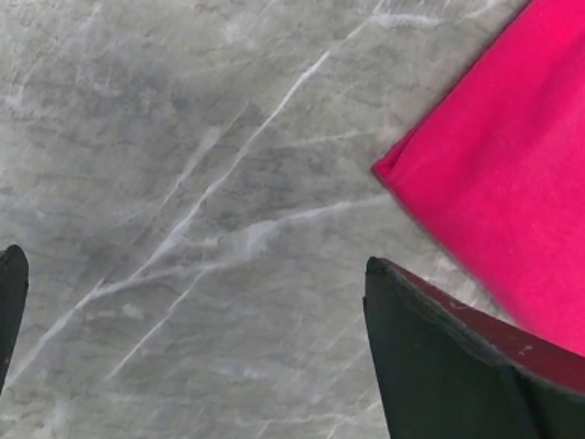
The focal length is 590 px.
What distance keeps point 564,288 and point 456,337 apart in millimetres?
210

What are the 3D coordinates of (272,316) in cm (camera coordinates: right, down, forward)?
(-0.9, 4.0, 24.6)

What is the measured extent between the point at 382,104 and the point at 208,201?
78 mm

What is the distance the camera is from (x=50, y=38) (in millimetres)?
182

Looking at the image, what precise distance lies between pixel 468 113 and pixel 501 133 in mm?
17

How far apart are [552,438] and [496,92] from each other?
0.639 feet

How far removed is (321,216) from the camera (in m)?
0.241

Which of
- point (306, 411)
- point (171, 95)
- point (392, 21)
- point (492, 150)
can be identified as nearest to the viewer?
point (171, 95)

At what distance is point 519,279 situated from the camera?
0.906 feet

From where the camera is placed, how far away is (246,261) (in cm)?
23.4

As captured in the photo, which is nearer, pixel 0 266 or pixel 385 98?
pixel 0 266

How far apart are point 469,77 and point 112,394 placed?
0.620ft

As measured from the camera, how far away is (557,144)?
0.859 feet

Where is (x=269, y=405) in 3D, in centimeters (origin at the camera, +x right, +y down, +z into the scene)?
(-1.1, 8.1, 26.0)

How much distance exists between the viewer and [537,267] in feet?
0.909

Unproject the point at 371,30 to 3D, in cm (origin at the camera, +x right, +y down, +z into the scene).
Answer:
(2.9, -7.1, 22.4)

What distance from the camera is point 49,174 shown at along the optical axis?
0.195m

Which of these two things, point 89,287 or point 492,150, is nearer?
point 89,287

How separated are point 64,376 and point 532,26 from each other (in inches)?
9.00

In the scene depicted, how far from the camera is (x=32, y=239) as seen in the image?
20.0 cm

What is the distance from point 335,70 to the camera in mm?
224

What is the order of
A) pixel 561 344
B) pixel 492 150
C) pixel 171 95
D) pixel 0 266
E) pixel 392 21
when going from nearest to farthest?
pixel 0 266, pixel 171 95, pixel 392 21, pixel 492 150, pixel 561 344

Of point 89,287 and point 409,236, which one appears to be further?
point 409,236
